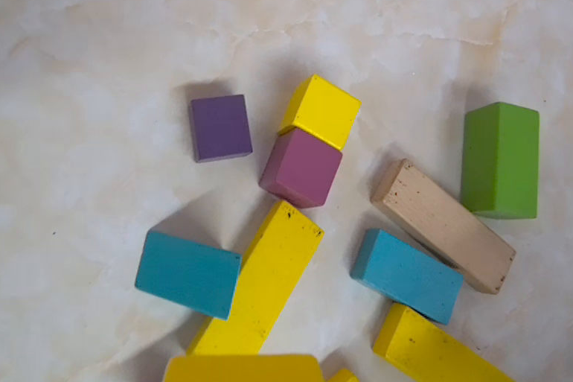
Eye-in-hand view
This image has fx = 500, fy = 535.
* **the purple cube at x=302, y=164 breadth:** 3.4 cm
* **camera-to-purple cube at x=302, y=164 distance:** 25.7 cm
